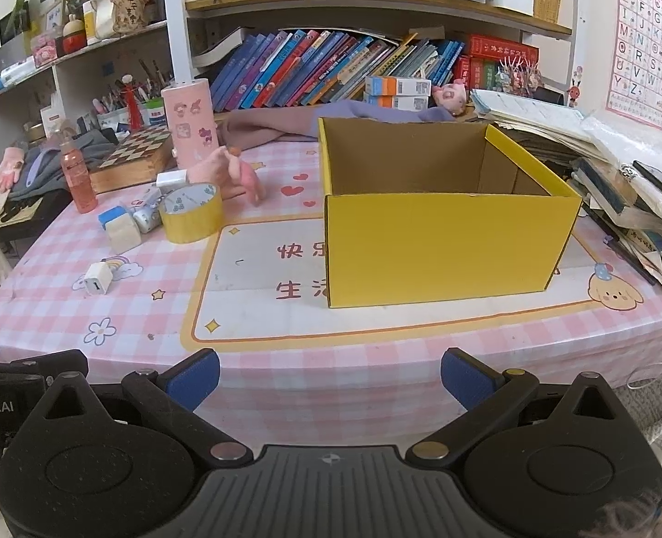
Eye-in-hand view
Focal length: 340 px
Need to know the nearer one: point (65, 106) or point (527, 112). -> point (527, 112)
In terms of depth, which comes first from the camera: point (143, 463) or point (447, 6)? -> point (143, 463)
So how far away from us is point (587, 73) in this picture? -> 84.7 cm
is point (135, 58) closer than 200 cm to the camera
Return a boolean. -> true
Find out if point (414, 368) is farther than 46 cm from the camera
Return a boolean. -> false
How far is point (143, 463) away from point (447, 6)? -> 86.4 cm
